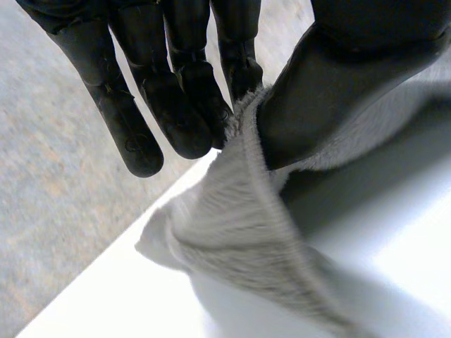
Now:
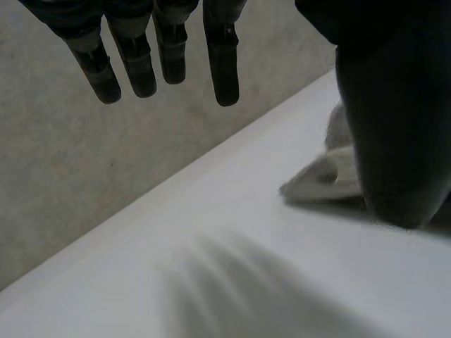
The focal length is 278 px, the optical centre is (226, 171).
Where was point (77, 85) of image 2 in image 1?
[63, 83]
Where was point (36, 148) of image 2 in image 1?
[27, 162]
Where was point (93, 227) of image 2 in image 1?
[108, 245]
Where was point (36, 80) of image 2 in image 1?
[14, 82]
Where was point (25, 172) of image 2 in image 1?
[17, 193]
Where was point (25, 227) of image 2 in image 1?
[28, 259]
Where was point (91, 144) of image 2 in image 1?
[90, 149]
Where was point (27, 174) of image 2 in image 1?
[21, 196]
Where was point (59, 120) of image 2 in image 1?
[49, 126]
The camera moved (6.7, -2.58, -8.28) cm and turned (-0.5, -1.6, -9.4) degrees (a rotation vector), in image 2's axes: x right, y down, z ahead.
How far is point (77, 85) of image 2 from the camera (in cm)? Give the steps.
Match in image 1: (63, 83)
Lens distortion: small
Corrected for the turn = (63, 83) rotated by (0.5, 1.6, 9.4) degrees = (89, 57)
Parallax in y = 57 - 85 = -28 px
Pixels from centre = 57 - 171 = -114 px
Depth = (focal length * move down - pixels from centre * move ahead) / parallax = (278 * (-2.58) - (-114) * (-8.28)) / (-28) = (-717.24 - 943.92) / (-28) = -1661.16 / (-28) = 59.3 cm
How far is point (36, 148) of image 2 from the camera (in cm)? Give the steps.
Match in image 1: (27, 162)
Lens distortion: small
Corrected for the turn = (27, 162) rotated by (0.5, 1.6, 9.4) degrees = (43, 129)
Parallax in y = 129 - 148 = -19 px
Pixels from centre = 129 - 171 = -42 px
Depth = (focal length * move down - pixels from centre * move ahead) / parallax = (278 * (-2.58) - (-42) * (-8.28)) / (-19) = (-717.24 - 347.76) / (-19) = -1065 / (-19) = 56.1 cm
